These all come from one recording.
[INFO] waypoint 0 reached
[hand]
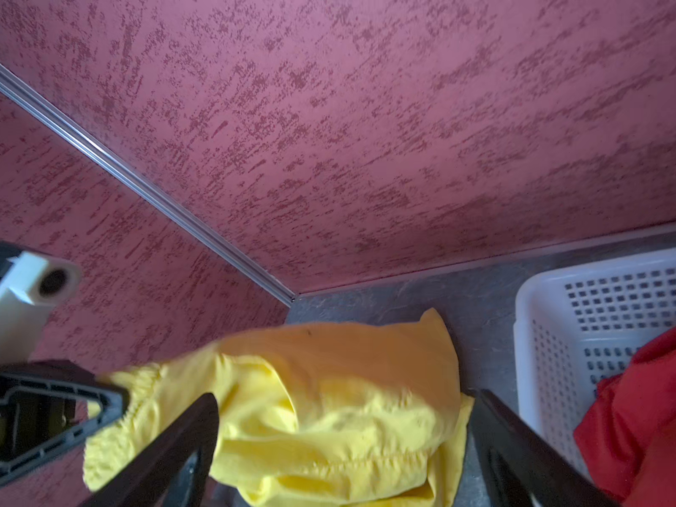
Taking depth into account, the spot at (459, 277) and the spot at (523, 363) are 261 mm apart.
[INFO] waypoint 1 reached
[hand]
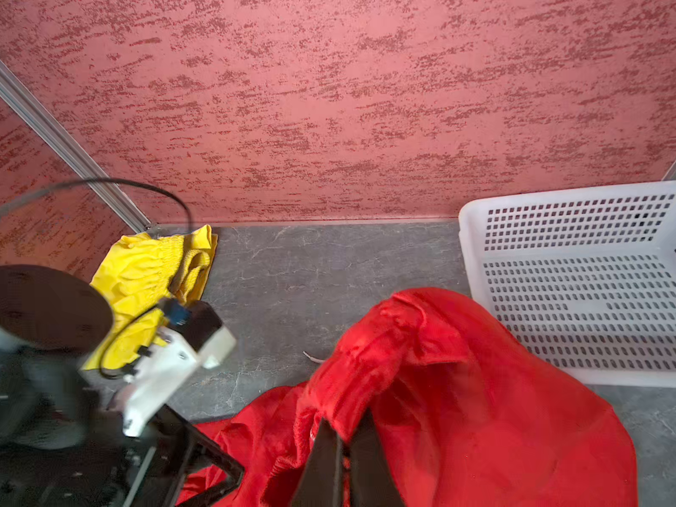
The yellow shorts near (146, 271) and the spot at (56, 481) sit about 555 mm from each other.
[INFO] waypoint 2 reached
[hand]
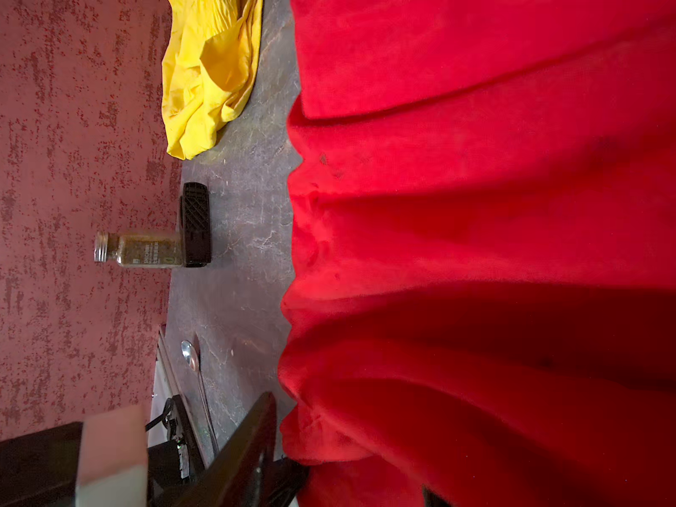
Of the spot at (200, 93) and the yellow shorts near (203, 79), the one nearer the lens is the yellow shorts near (203, 79).
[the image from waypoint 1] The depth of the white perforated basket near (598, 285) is 436 mm.
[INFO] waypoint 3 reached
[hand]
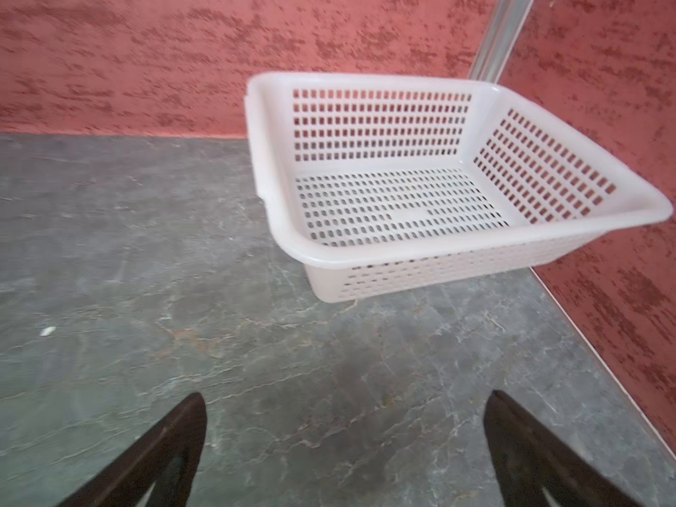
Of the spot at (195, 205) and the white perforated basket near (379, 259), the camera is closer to the white perforated basket near (379, 259).
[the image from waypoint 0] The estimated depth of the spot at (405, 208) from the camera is 527 mm.
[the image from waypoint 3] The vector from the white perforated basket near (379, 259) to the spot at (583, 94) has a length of 340 mm.
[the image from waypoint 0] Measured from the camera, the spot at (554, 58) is 296 mm away.
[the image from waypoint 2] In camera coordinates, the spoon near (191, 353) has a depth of 396 mm.
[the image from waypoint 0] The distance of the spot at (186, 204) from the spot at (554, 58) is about 799 mm.
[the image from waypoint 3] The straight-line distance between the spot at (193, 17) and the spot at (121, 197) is 219 mm.
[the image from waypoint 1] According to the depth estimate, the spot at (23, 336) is 124 mm from the camera.
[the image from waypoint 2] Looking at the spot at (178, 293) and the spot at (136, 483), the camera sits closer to the spot at (136, 483).
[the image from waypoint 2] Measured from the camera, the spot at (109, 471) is 102 mm away.
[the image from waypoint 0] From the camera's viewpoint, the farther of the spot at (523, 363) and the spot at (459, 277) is the spot at (459, 277).
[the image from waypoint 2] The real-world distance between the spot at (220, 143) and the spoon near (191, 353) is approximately 267 mm.
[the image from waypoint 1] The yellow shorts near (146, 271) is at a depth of 638 mm.
